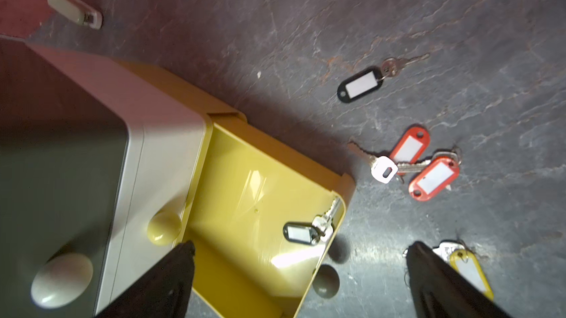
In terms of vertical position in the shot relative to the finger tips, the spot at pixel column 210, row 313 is further down.
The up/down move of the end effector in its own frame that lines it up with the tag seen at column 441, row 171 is 4 cm down.
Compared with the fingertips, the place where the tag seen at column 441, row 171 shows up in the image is higher.
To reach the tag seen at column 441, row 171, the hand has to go right.
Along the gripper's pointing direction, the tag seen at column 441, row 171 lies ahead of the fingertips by 11 cm.
